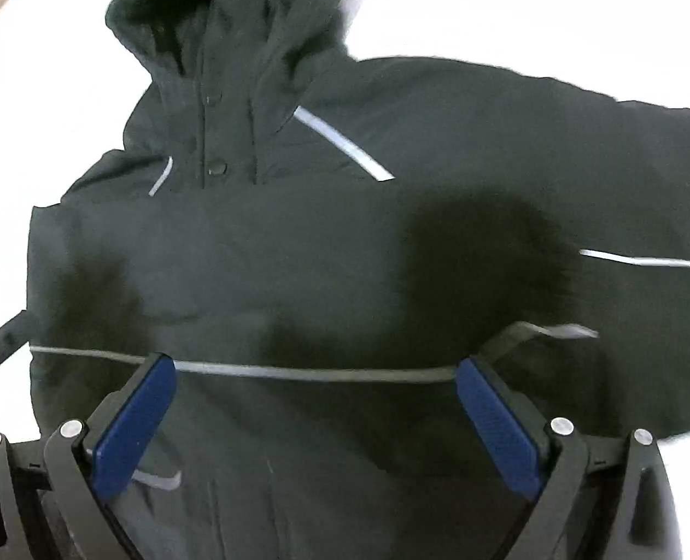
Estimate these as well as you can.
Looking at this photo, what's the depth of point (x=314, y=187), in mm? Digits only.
190
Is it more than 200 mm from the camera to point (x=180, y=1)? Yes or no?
yes
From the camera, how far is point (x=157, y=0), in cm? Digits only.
22.5
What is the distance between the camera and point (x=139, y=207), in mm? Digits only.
211
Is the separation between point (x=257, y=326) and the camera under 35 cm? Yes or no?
yes
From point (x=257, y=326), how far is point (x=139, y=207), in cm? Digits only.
13.5
